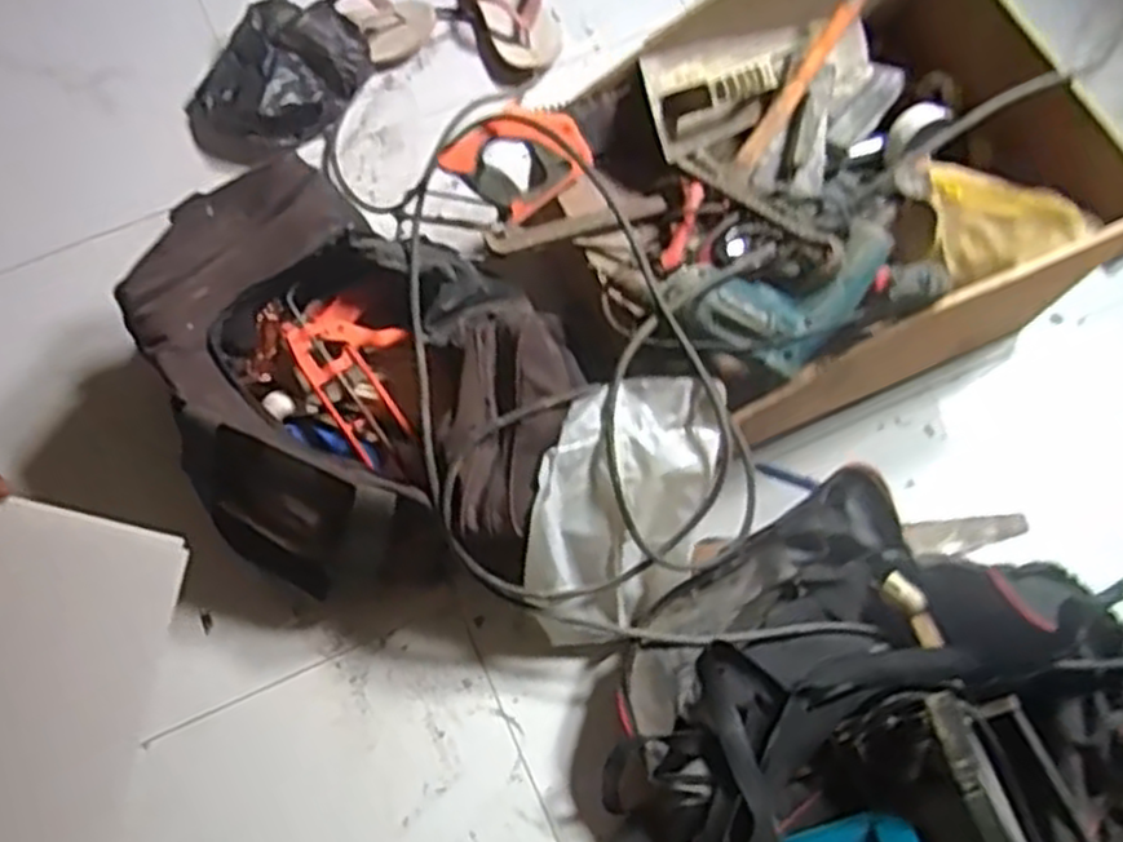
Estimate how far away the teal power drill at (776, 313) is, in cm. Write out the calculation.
Edge pixels: (668, 302), (893, 237)
Real size ≈ 22.5 cm
Size in the image = sqrt((893 - 668)^2 + (302 - 237)^2) = 234 px
Focal length ≈ 960 px
Depth = focal length * real size / size in the image = 960 * 22.5 / 234 = 92.3 cm
